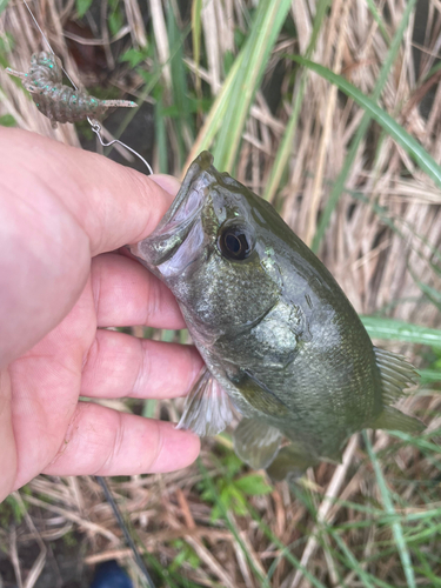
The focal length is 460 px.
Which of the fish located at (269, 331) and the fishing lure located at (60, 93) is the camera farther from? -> the fish
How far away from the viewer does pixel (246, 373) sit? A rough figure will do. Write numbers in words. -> seven inches
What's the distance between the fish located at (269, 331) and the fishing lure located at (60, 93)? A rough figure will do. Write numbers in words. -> four inches
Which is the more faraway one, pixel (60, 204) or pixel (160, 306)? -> pixel (160, 306)
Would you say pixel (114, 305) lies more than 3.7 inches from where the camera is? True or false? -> true
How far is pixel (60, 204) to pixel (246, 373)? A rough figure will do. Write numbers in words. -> four inches
